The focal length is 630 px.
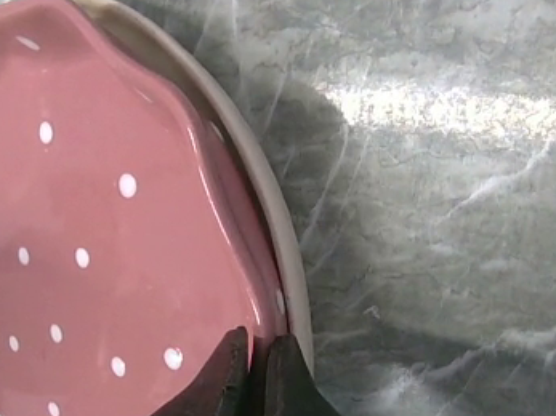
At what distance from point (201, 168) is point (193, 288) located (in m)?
0.04

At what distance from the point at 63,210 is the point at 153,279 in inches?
1.73

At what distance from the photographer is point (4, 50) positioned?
0.652 feet

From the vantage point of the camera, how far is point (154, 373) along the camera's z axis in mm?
180

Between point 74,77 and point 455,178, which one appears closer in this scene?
point 455,178

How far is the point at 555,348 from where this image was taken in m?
0.13

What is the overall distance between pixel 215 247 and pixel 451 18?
76mm

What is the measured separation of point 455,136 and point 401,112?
0.01m

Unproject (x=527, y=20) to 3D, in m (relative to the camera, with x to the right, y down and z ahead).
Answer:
(0.050, -0.037, 0.129)

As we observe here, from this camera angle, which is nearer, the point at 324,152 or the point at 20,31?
the point at 324,152

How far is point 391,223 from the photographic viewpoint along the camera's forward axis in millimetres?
151

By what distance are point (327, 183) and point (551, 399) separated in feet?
0.24

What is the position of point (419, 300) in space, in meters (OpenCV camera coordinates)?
(0.033, 0.022, 0.148)

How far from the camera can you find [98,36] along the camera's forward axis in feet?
0.53

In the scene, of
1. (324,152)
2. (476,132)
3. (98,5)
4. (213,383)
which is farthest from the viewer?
(98,5)

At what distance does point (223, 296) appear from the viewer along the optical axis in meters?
0.16

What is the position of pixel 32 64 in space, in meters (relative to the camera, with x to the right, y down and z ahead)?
(-0.075, -0.044, 0.198)

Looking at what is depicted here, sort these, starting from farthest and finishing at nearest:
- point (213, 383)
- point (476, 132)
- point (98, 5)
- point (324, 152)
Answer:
point (98, 5), point (324, 152), point (476, 132), point (213, 383)

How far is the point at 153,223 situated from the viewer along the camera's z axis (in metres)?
0.17

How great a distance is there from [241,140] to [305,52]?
28 mm

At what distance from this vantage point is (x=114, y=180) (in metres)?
0.18

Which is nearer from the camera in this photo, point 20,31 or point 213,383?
point 213,383

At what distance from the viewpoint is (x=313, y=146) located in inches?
6.43
